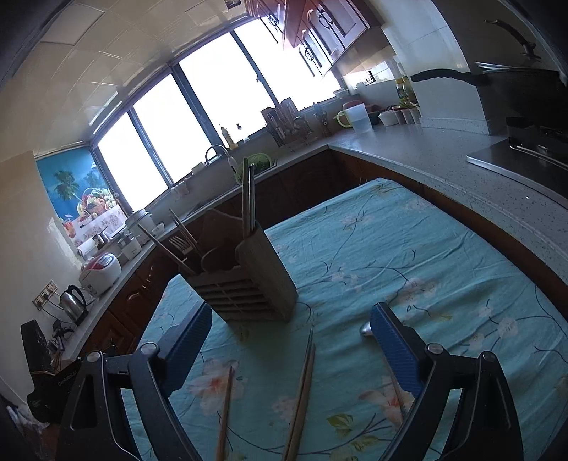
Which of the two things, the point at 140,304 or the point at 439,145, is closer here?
the point at 439,145

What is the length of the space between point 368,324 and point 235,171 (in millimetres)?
1630

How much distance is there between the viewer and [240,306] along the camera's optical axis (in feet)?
1.029

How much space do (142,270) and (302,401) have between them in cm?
139.4

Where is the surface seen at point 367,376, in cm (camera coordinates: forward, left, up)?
(18.0, -8.0, -13.6)

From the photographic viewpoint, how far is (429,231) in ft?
0.982

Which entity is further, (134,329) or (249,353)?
(134,329)

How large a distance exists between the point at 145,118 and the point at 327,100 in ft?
5.645

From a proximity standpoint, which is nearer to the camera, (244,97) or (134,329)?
(134,329)

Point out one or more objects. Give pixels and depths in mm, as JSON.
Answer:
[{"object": "wooden holder", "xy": [249, 284], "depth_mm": 272}]

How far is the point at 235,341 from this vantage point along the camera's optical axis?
314 mm

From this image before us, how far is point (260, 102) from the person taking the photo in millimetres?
1592

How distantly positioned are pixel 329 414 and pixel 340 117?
135.1cm

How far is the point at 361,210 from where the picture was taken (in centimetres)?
45.6

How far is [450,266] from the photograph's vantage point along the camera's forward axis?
228 millimetres

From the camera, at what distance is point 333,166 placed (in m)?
1.221

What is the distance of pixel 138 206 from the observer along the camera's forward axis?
1917 mm

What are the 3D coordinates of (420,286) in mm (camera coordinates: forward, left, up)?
(233, -165, -54)
